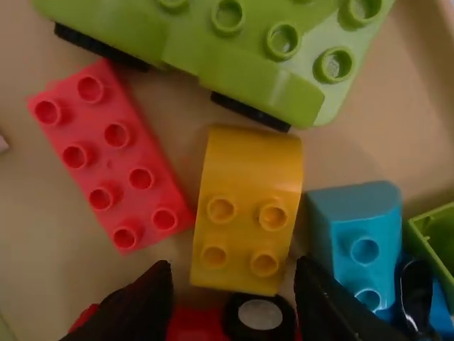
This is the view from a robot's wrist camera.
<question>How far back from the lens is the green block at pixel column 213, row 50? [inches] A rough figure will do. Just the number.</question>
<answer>3</answer>
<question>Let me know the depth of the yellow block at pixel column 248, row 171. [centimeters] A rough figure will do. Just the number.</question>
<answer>9</answer>
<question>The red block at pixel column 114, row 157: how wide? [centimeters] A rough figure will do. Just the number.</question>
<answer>3</answer>
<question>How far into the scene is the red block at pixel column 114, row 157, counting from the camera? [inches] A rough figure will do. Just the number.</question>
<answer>4</answer>
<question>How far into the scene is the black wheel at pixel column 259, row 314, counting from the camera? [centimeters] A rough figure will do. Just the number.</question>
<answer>10</answer>
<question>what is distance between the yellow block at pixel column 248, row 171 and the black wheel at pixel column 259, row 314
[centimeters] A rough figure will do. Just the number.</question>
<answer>5</answer>
